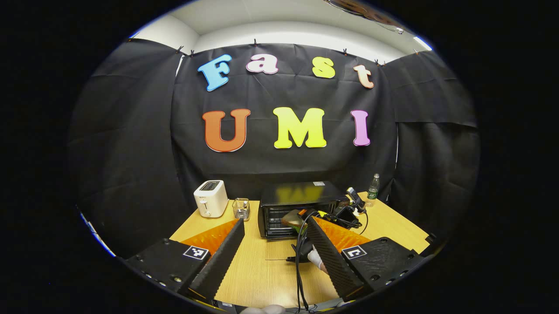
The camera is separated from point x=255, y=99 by 74.2 centimeters.
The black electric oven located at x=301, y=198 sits 45.1 centimeters from the camera.
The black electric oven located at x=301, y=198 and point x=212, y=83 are 90.9 centimeters apart.
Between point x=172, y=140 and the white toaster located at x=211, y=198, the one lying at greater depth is point x=172, y=140.
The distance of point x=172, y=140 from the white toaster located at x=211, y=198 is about 54.7 centimeters.
